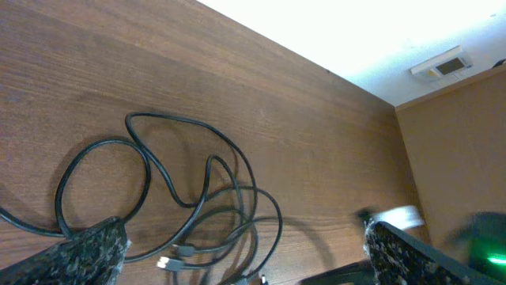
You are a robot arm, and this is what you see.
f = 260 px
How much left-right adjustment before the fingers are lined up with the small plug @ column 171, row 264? Left 10 centimeters.
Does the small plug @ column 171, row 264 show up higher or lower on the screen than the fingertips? Lower.
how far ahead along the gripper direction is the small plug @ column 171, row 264 14 centimeters.
